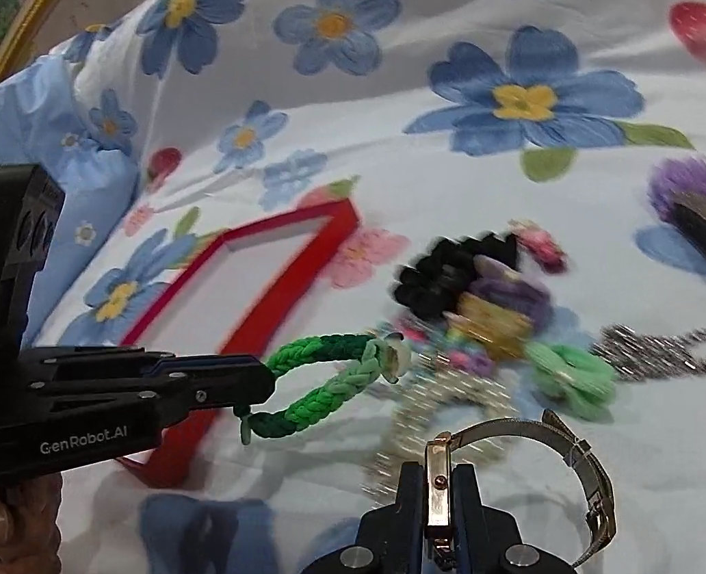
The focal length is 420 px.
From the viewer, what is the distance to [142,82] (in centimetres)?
68.7

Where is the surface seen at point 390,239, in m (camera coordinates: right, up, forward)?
(0.031, 0.040, 0.351)

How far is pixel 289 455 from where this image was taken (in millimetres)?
213

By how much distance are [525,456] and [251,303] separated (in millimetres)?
281

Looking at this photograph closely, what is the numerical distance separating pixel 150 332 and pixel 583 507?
43.6cm

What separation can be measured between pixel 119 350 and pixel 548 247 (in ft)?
0.855

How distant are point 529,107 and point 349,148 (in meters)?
0.228

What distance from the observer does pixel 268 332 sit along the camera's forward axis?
0.305 metres

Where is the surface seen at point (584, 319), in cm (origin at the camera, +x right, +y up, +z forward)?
(12.8, -1.5, 21.0)

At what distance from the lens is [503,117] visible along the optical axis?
0.450 meters

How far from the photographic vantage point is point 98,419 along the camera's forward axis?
4.32 inches

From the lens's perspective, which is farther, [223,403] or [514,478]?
[223,403]

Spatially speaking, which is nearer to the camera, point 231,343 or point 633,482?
point 633,482

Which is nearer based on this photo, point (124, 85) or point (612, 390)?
point (612, 390)

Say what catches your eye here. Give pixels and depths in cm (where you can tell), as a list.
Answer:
- silver chain (670, 351)
- watch (533, 471): 15.4 cm

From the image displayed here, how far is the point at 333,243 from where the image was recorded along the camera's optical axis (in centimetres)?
36.9

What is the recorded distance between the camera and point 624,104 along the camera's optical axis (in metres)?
0.383

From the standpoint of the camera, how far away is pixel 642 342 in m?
0.181
